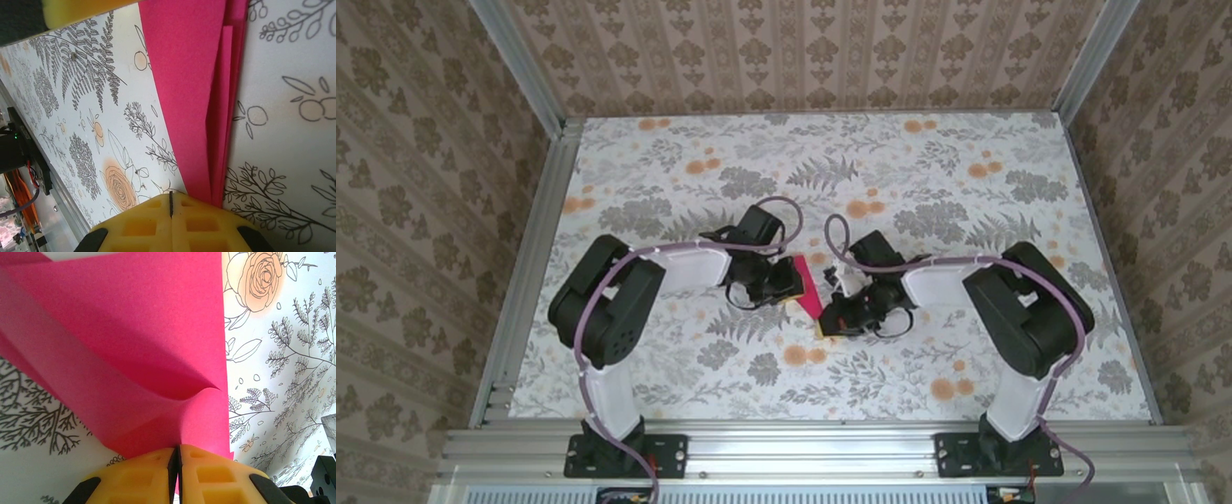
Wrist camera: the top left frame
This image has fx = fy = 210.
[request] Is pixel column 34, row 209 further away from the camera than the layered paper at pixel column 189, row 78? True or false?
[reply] True
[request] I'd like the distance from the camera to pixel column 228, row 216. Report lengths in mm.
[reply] That's 69mm.
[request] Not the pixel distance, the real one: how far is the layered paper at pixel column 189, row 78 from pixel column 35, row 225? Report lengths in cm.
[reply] Best guess: 93.9cm.
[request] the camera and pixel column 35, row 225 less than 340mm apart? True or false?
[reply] False
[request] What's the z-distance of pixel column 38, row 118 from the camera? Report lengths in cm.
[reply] Approximately 26.4cm.
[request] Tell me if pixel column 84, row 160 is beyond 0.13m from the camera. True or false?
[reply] True
